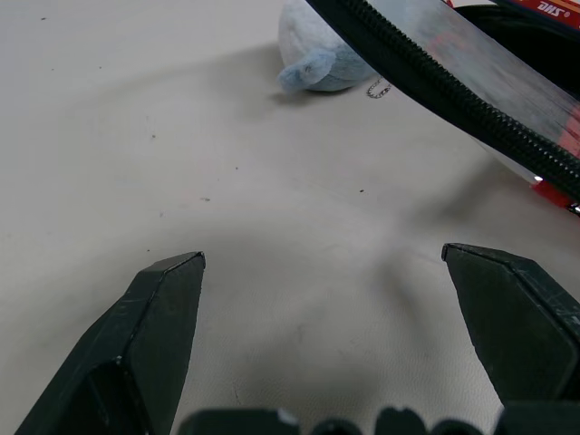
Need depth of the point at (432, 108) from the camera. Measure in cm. 9.7 cm
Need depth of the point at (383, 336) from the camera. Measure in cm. 12.0 cm
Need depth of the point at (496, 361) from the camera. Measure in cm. 7.9 cm
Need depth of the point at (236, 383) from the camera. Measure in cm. 10.7 cm
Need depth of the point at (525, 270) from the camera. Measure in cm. 7.5 cm
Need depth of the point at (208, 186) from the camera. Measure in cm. 15.9 cm
